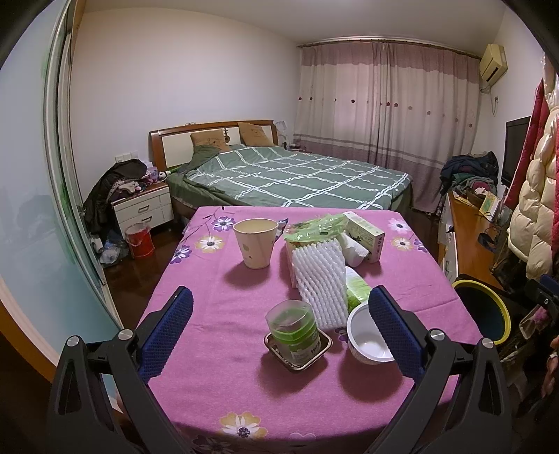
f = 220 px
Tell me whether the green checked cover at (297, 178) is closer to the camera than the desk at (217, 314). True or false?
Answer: False
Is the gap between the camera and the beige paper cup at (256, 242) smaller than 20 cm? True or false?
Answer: False
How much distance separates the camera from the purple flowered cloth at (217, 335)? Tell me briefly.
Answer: Approximately 28 cm.
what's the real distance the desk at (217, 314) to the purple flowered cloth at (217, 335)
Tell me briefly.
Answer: 4 cm
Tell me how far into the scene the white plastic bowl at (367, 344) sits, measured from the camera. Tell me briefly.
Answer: It's 26 cm away.
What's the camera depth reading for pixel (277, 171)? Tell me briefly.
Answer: Maybe 188 cm.
